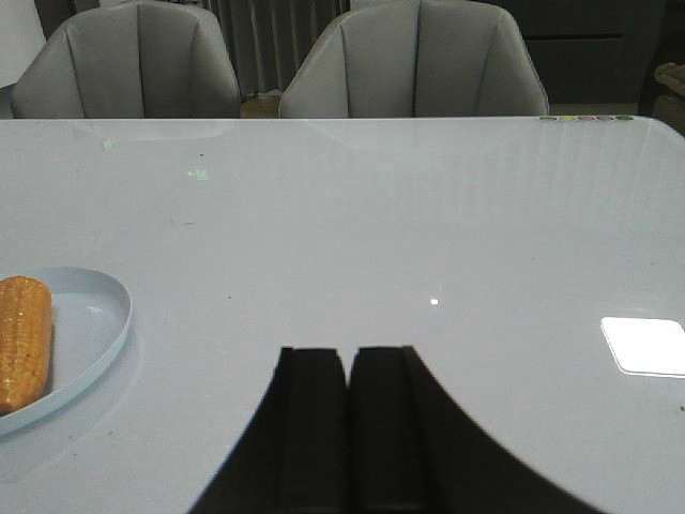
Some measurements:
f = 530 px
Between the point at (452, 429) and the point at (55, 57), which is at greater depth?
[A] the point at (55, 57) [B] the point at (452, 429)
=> A
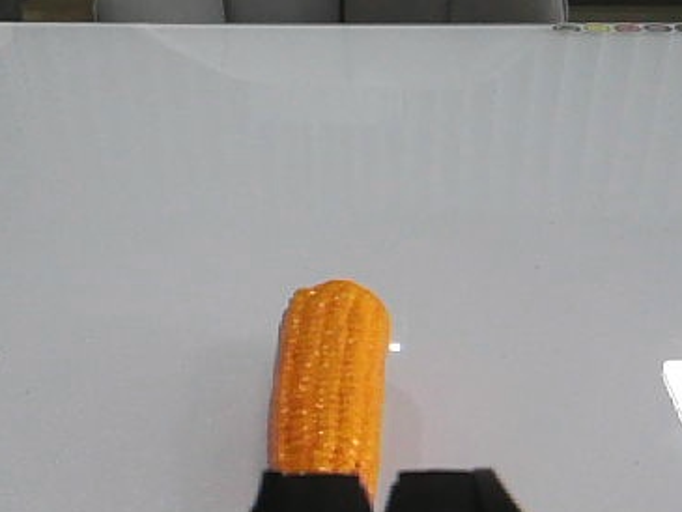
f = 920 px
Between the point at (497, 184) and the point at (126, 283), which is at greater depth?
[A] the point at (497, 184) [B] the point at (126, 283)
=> A
